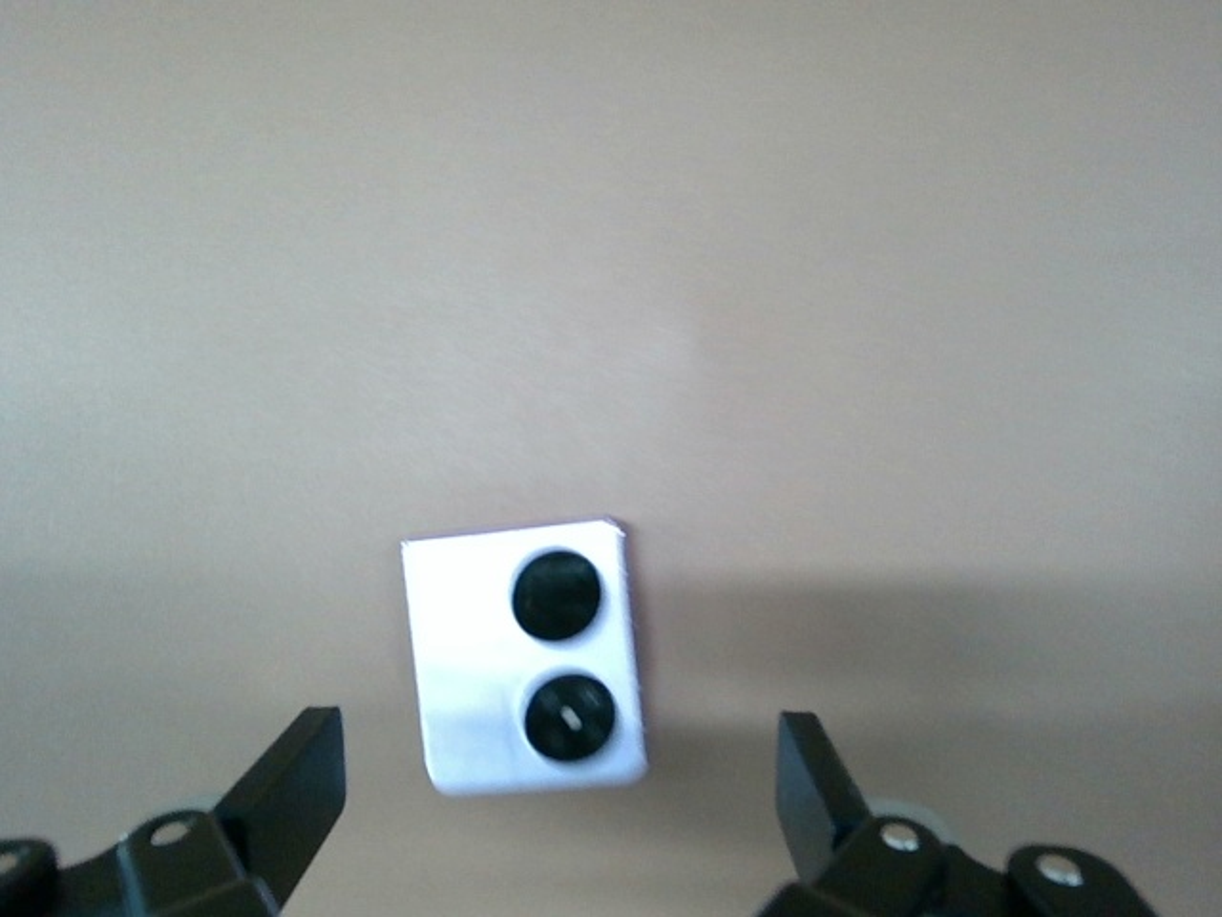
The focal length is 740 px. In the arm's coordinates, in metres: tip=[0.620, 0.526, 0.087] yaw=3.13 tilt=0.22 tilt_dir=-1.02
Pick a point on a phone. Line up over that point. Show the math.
Phone: at (526, 660)
Where the gripper would land: (609, 662)
Error right in the image ≈ -0.027 m
Error up in the image ≈ 0.001 m
Image right, in the arm's axes = (cos(yaw), sin(yaw)) = (cos(3.13), sin(3.13)) = (-1.000, 0.012)
Image up, in the arm's axes = (-sin(yaw), cos(yaw)) = (-0.012, -1.000)
Move = error right × image right + error up × image up = -0.027 × (-1.000, 0.012) + 0.001 × (-0.012, -1.000) = (0.027, -0.001) m
Target = tip + move = (0.620, 0.526) + (0.027, -0.001) = (0.647, 0.525) m
Length of the move = √(0.027² + (-0.001)²) = 0.027 m
Lined up before moving (within 0.02 m)? 0.027 ≥ 0.02, so no
